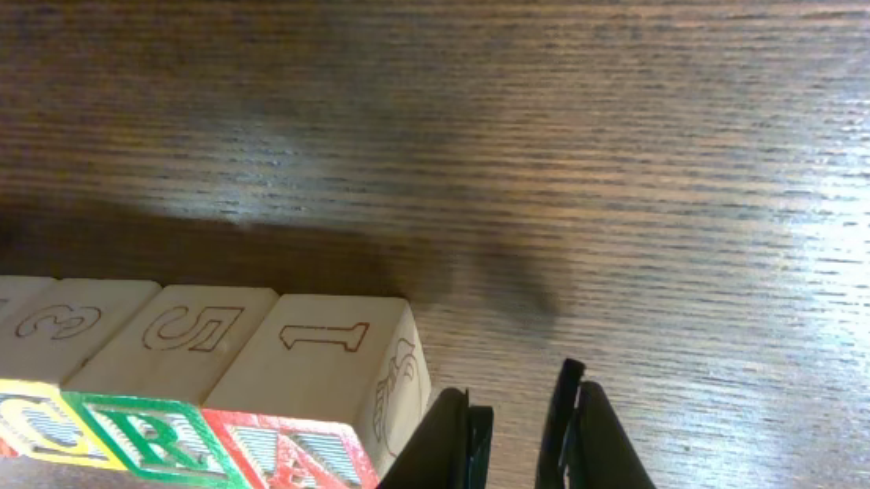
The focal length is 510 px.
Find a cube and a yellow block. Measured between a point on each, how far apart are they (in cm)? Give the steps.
Cube: at (44, 341), depth ~ 10.4 cm
Yellow block: at (30, 417), depth ~ 10.3 cm
Offset in the image plane ~ 1.5 cm
Depth offset = 10.4 - 10.3 = 0.1 cm
Distance = sqrt(offset in the image plane**2 + depth offset**2) = sqrt(1.5**2 + 0.1**2) = 1.5 cm
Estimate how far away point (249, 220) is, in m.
0.104
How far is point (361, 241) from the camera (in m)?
0.101
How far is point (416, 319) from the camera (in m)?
0.111
